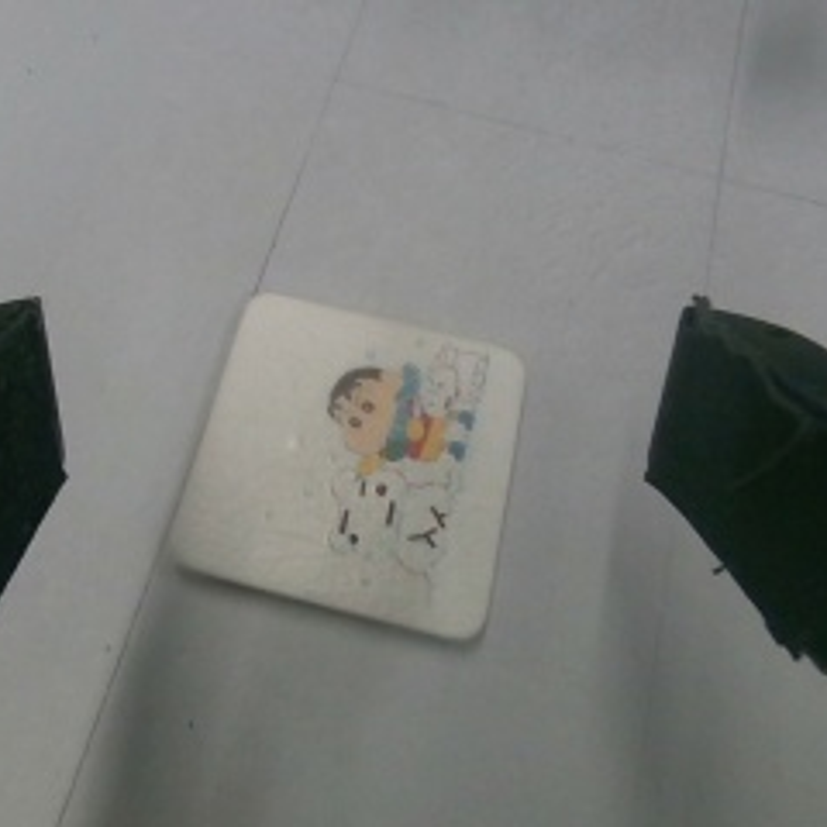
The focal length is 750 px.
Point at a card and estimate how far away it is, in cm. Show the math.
Pixel: (339, 515)
Edges: (207, 426), (505, 500)
Apparent span = sqrt((505 - 207)^2 + (500 - 426)^2) = 307 px
True span ≈ 5.9 cm
Distance from the camera = focal length * true span / apparent span = 750 * 5.9 / 307 = 14.4 cm
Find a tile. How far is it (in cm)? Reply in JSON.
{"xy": [608, 74], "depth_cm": 18.1}
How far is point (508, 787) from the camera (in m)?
0.126
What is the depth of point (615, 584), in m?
0.139
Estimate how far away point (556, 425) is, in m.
0.149
